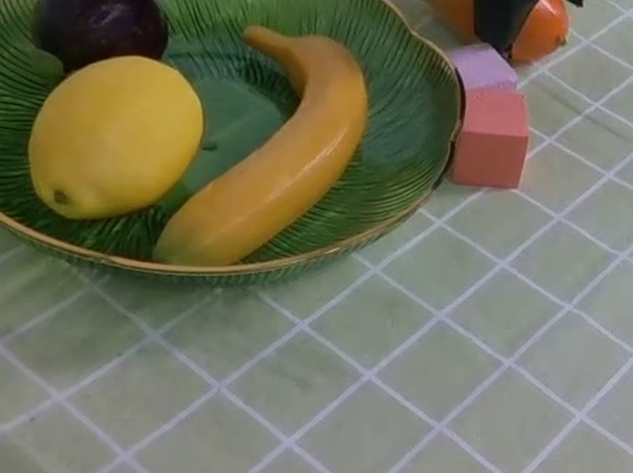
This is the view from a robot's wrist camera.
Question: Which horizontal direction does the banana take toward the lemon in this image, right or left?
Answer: Left.

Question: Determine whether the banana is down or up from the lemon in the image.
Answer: Down.

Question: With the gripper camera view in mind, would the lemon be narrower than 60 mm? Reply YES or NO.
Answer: NO.

